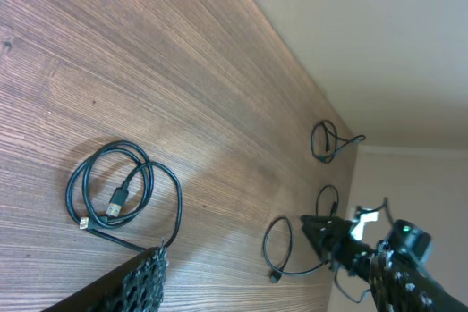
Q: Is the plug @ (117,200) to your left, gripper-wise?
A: yep
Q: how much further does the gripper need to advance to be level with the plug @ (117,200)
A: roughly 0.203 meters
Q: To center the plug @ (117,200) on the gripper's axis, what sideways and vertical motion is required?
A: left 0.175 meters, down 0.111 meters
